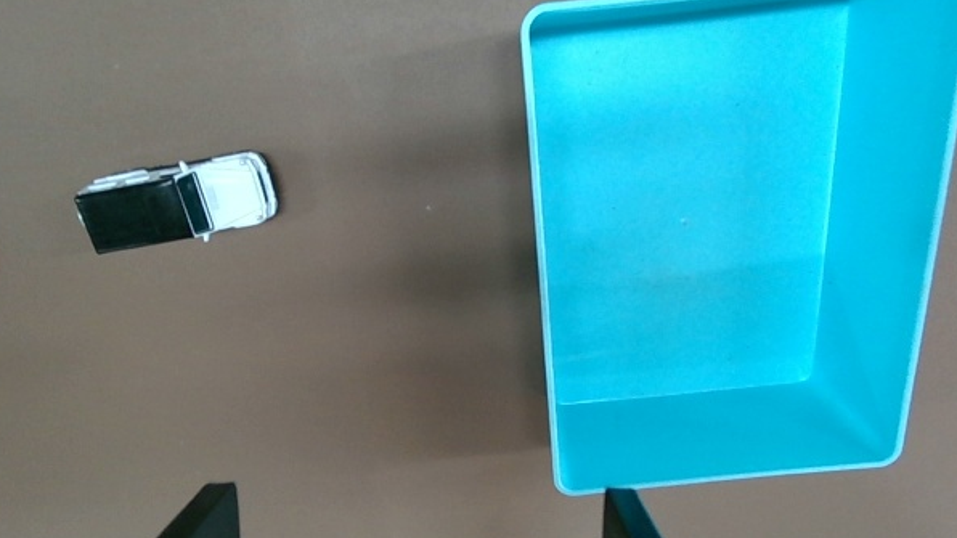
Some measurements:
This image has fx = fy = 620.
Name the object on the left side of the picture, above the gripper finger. A toy car
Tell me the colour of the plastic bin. The plastic bin is bright blue.
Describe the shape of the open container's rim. The rim is roughly rectangular with rounded corners.
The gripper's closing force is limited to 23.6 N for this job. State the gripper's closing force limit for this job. The closing force limit is 23.6 N.
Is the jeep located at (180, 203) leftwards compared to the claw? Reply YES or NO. YES.
